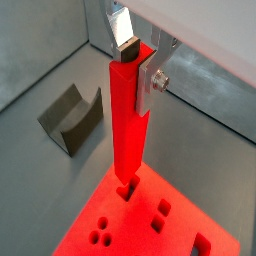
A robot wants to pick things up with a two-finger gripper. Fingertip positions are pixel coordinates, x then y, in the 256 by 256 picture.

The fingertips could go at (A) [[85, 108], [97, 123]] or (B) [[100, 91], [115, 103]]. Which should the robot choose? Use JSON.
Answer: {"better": "A", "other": "slips"}

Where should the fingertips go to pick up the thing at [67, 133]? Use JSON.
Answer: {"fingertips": [[85, 109], [96, 126]]}

